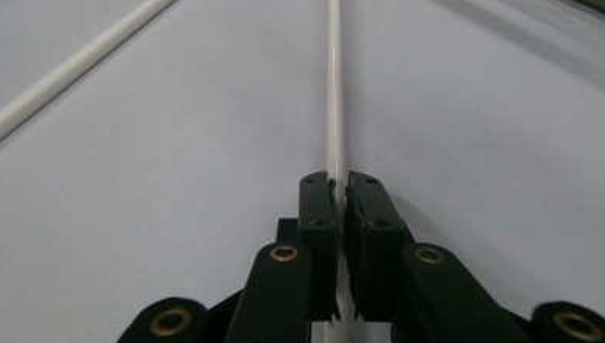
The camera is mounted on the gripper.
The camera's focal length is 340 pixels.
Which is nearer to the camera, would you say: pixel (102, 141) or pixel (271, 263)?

Pixel (271, 263)

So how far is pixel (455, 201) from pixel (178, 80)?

~11.4 centimetres

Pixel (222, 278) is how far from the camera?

~10.9 centimetres

